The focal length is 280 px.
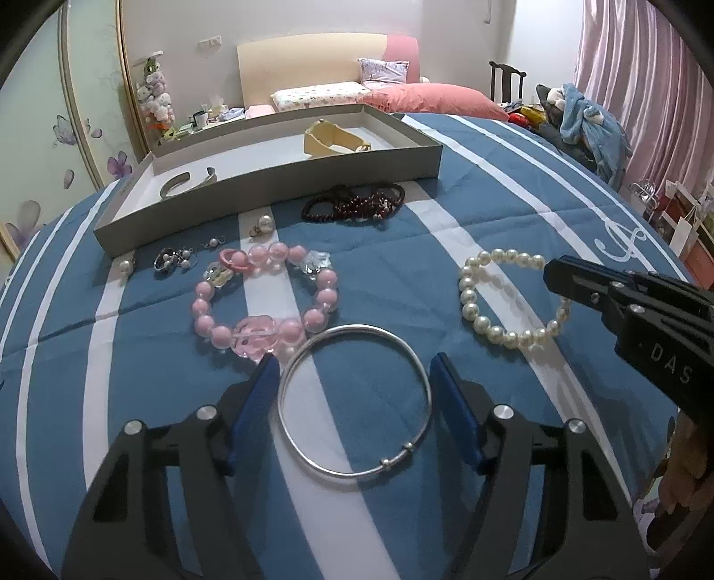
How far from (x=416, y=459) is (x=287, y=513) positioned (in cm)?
5.8

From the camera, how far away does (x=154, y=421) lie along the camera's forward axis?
98 mm

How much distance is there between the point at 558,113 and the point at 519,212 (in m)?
1.976

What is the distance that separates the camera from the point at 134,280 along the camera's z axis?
0.158 m

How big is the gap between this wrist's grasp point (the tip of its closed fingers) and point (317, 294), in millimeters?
39

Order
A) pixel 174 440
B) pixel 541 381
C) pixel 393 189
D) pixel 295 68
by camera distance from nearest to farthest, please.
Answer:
1. pixel 174 440
2. pixel 541 381
3. pixel 393 189
4. pixel 295 68

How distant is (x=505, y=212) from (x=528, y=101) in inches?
112.33

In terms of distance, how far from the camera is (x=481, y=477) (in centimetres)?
8.7

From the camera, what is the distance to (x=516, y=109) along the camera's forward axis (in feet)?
5.331

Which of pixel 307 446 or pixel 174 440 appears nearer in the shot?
pixel 174 440

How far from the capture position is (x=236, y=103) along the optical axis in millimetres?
1575

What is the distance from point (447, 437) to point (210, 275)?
0.504 feet

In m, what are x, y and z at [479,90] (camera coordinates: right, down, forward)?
(1.303, -2.109, 2.096)

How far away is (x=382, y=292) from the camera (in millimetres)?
152

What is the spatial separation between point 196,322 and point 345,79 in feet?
7.463

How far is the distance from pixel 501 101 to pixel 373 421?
9.249 ft

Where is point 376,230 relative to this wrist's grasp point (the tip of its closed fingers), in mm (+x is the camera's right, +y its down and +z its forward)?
(14, -77, 56)

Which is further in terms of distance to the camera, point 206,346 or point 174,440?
point 206,346

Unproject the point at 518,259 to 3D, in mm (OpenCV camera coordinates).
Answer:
(102, -20, 150)

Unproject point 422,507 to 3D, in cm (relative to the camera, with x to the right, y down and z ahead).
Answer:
(2.6, 8.6, 8.1)

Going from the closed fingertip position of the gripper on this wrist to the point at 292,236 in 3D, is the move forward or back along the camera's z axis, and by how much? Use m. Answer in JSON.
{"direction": "forward", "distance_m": 0.052}

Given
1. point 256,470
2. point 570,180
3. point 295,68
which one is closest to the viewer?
point 256,470

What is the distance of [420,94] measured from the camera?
992 millimetres

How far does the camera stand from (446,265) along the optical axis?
0.543 feet

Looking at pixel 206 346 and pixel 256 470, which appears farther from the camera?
pixel 206 346

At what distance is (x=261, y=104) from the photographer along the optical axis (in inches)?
63.49

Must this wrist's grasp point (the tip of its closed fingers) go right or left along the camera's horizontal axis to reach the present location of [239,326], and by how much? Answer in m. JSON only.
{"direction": "left", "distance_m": 0.059}
